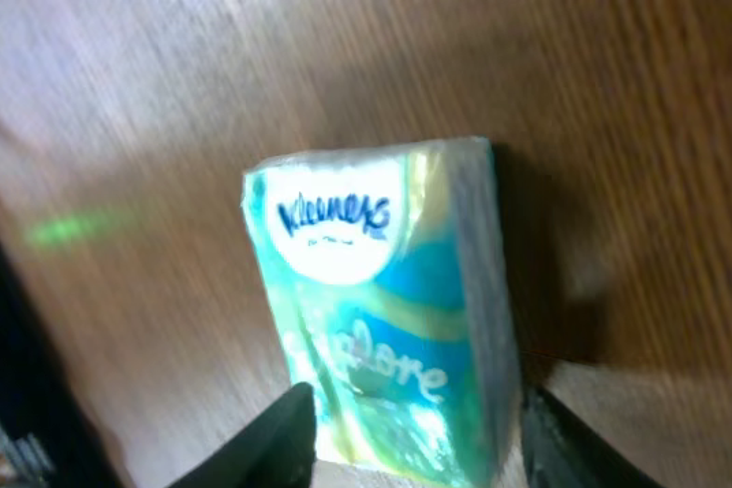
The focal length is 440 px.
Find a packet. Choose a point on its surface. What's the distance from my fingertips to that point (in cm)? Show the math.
Where the fingertips would meet: at (415, 407), depth ≈ 9.5 cm
Packet: at (373, 224), depth ≈ 7.8 cm
Ahead = object depth − fingertip depth = 7.8 − 9.5 = -1.7 cm
Right of the fingertips ≈ -0.7 cm
Down from the fingertips ≈ -3.8 cm
Total distance = √(ahead² + right² + down²) = √((-1.7)² + (-0.7)² + (-3.8)²) = 4.2 cm
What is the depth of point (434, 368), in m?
0.081
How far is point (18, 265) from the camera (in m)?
0.215
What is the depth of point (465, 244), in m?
0.079
